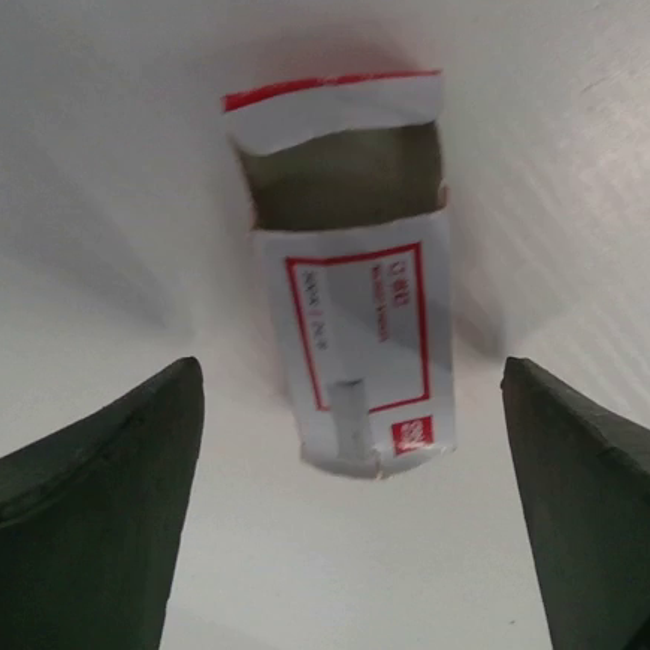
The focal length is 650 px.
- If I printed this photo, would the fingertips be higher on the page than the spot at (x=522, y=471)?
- Yes.
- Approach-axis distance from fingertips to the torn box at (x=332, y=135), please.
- 1.1 centimetres.
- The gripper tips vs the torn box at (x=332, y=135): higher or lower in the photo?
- Lower.
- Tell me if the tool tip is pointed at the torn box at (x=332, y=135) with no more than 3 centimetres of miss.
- No.
